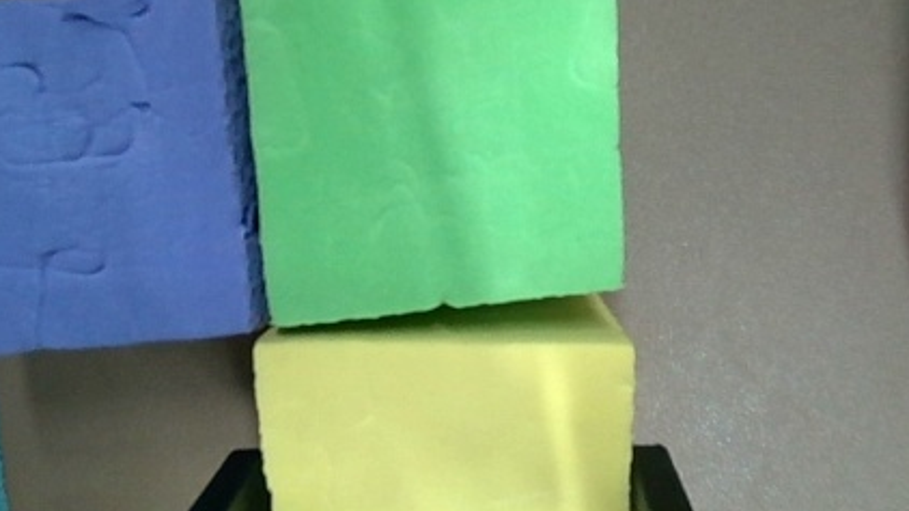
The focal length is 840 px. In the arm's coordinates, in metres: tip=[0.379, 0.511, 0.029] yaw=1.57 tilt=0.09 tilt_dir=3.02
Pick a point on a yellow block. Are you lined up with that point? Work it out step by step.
Yellow block: pixel (444, 447)
Spot straight below the gripper: (449, 475)
Offset right in the image ≈ 0.001 m
Offset up in the image ≈ 0.014 m
Image right, in the arm's axes = (cos(yaw), sin(yaw)) = (cos(1.57), sin(1.57)) = (0.001, 1.000)
Image up, in the arm's axes = (-sin(yaw), cos(yaw)) = (-1.000, 0.001)
Move = offset right * image right + offset up * image up = 0.001 * (0.001, 1.000) + 0.014 * (-1.000, 0.001) = (-0.014, 0.001) m
Goal = tip + move = (0.379, 0.511) + (-0.014, 0.001) = (0.365, 0.512) m
Length of the move = sqrt((-0.014)^2 + 0.001^2) = 0.014 m
Lined up (within 0.02 m)? 0.014 < 0.02, so yes
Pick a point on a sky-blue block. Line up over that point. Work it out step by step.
Sky-blue block: pixel (57, 147)
Spot straight below the gripper: (449, 475)
Offset right in the image ≈ -0.062 m
Offset up in the image ≈ 0.065 m
Image right, in the arm's axes = (cos(yaw), sin(yaw)) = (cos(1.57), sin(1.57)) = (0.001, 1.000)
Image up, in the arm's axes = (-sin(yaw), cos(yaw)) = (-1.000, 0.001)
Move = offset right * image right + offset up * image up = -0.062 * (0.001, 1.000) + 0.065 * (-1.000, 0.001) = (-0.065, -0.062) m
Goal = tip + move = (0.379, 0.511) + (-0.065, -0.062) = (0.314, 0.449) m
Length of the move = sqrt((-0.065)^2 + (-0.062)^2) = 0.090 m
Lined up already (within 0.02 m)? 0.090 >= 0.02, so no
